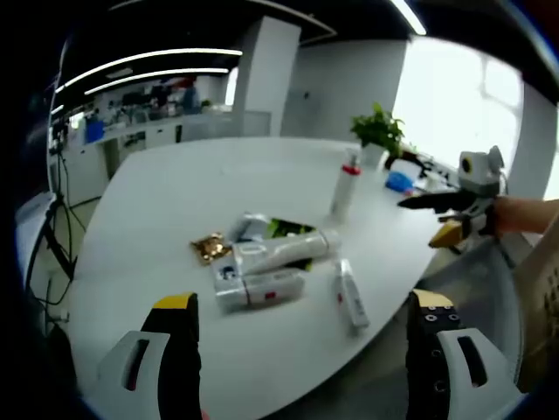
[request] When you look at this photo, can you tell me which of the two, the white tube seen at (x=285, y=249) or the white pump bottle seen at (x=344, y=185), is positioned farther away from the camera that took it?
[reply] The white pump bottle.
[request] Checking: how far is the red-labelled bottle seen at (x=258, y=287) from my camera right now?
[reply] About 22.1 cm.
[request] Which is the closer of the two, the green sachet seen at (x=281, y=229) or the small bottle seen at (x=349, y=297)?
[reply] The small bottle.
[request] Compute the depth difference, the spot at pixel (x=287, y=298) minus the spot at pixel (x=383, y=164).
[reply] About -84.6 cm.
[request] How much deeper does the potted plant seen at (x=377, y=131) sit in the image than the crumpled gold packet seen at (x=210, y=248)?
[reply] About 61.2 cm.
